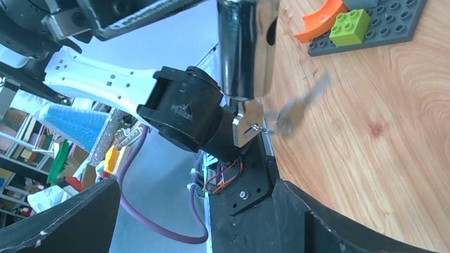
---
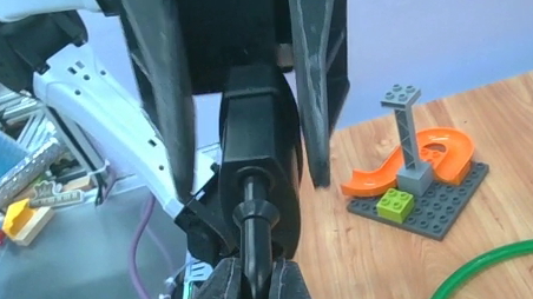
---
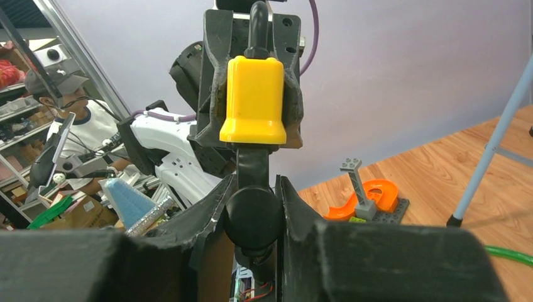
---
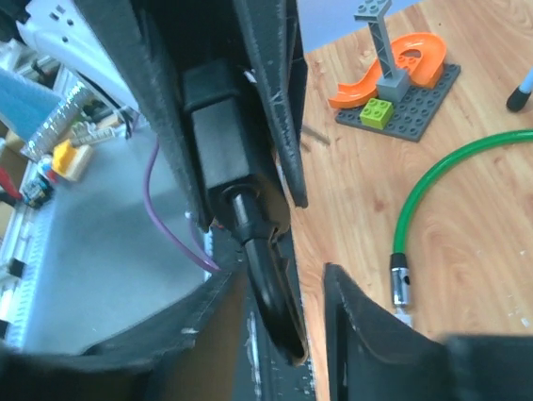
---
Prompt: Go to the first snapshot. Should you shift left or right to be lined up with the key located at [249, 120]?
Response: Measured against the claw, the key located at [249, 120] lies right.

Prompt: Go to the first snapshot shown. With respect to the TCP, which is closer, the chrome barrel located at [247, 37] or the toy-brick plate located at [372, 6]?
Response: Comparing distances from the fingertips to the chrome barrel located at [247, 37] and to the toy-brick plate located at [372, 6], the shorter one belongs to the chrome barrel.

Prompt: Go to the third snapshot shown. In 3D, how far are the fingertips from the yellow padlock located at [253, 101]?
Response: The straight-line distance between the gripper tips and the yellow padlock located at [253, 101] is 5.7 cm.

